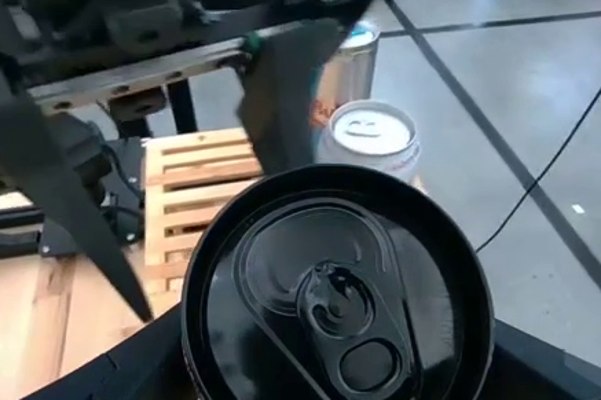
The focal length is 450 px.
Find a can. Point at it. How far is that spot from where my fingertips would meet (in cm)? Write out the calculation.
Where the fingertips would meet: at (325, 312), depth ≈ 10.9 cm
Can: at (370, 139), depth ≈ 27.2 cm
Ahead = object depth − fingertip depth = 27.2 − 10.9 = 16.3 cm
Right of the fingertips ≈ 4.3 cm
Down from the fingertips ≈ -7.8 cm
Straight-line distance = √(ahead² + right² + down²) = √(16.3² + 4.3² + (-7.8)²) = 18.6 cm
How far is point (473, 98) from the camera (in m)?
2.211
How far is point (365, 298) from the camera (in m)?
0.080
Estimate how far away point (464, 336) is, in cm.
8.2
